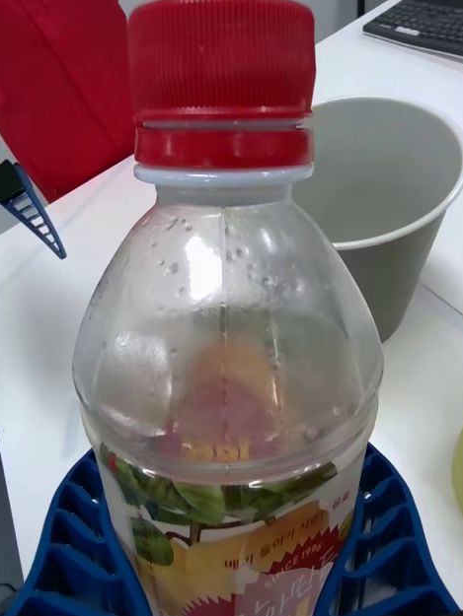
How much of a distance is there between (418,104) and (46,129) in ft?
2.49

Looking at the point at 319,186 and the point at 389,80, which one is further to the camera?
the point at 389,80

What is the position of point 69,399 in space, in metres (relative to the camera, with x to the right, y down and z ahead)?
(-0.229, 0.130, 0.543)

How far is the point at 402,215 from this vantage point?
0.45 m

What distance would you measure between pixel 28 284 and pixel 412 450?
2.177ft

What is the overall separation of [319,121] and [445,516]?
1.370 ft

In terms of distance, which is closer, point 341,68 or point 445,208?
point 445,208

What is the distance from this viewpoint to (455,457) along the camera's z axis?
15.36 inches

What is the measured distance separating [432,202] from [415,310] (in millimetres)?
162

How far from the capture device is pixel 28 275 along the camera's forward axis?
2.351 feet

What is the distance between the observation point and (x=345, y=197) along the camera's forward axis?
0.48m

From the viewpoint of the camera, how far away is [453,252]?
1.730 ft

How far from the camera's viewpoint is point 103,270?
678 mm

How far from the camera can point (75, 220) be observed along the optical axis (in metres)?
0.78

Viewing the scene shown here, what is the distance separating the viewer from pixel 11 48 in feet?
2.31

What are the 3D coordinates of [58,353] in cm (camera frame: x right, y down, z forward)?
(-26.7, 7.0, 59.5)

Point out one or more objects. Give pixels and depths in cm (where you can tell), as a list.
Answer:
- gray bin (391,189): 44.0 cm
- bottle (227,336)
